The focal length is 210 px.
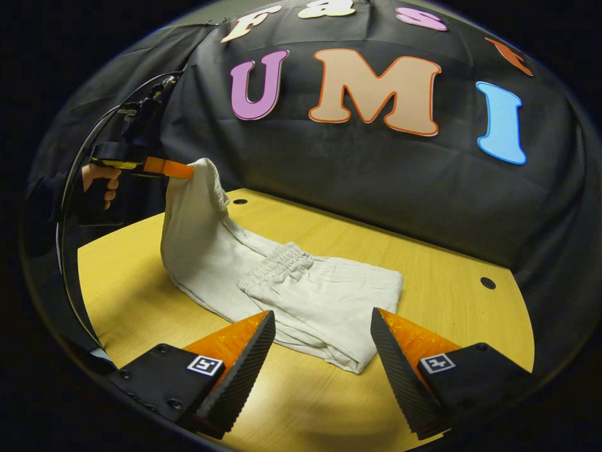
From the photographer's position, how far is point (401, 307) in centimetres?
30.3

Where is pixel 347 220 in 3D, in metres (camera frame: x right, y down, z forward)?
(0.152, -0.020, 0.637)

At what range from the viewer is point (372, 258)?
451 mm

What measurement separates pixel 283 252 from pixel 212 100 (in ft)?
2.706

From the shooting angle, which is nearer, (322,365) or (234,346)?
(234,346)

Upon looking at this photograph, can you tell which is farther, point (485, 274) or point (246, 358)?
point (485, 274)

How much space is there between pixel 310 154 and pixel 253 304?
1.669 ft

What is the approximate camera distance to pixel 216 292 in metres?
0.311

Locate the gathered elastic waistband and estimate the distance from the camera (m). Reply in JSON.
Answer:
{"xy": [271, 260], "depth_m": 0.345}

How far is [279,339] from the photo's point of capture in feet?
0.776

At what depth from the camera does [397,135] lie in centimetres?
42.0

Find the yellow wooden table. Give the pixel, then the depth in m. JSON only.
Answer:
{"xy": [422, 263], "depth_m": 0.429}

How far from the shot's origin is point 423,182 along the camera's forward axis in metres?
0.444

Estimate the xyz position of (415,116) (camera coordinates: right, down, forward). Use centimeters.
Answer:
(27.1, -31.3, 36.3)

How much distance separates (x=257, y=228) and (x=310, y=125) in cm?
38.3

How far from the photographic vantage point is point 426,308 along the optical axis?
29.2 centimetres

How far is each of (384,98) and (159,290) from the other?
710 millimetres

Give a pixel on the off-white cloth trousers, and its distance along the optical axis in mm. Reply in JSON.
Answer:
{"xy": [298, 295], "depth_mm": 299}

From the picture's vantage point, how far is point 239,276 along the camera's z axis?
0.357 metres

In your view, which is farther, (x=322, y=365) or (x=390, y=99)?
(x=390, y=99)
